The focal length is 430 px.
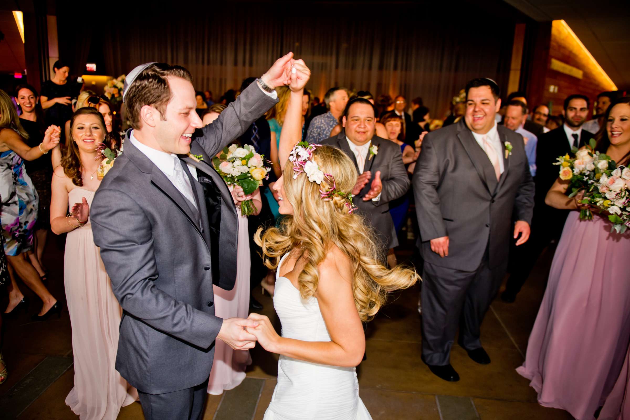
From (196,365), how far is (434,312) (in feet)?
6.41

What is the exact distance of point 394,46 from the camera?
13.1 metres

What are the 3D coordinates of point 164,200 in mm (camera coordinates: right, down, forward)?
(-552, -36, 1591)

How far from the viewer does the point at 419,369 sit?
323 centimetres

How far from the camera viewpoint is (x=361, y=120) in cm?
343

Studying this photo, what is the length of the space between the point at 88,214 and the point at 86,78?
10495 millimetres

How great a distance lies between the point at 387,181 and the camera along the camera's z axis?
3473 mm

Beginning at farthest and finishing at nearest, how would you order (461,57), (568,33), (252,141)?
(461,57) → (568,33) → (252,141)

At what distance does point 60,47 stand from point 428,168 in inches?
498

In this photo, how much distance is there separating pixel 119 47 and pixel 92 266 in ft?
43.0

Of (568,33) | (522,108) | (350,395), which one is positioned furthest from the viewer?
(568,33)

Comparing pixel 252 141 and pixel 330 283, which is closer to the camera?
pixel 330 283

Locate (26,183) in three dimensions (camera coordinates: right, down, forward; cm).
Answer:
(-255, -24, 385)

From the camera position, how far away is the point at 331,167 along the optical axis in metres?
1.72

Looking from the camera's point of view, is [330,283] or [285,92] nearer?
[330,283]

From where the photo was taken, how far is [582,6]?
791 centimetres

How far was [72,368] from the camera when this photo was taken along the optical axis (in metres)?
3.05

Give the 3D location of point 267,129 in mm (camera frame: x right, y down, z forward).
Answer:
(-443, -759, 4086)

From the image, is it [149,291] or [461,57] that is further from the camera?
[461,57]

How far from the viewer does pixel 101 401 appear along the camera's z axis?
101 inches

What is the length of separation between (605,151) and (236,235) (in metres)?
2.57

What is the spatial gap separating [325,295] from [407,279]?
43 centimetres

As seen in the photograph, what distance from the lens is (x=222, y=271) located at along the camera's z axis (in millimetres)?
2008
